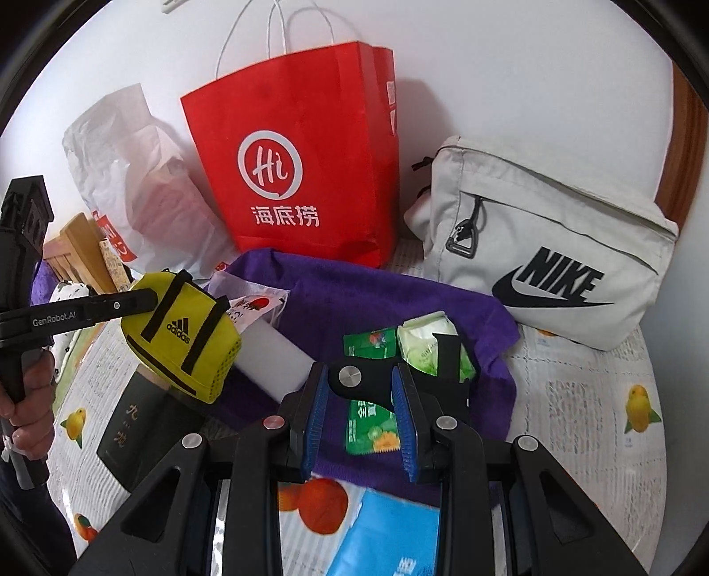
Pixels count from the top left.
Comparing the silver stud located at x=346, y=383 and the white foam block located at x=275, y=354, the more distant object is the white foam block.
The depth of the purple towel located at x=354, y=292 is 32.2 cm.
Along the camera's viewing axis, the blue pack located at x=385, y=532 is 12.0 cm out.
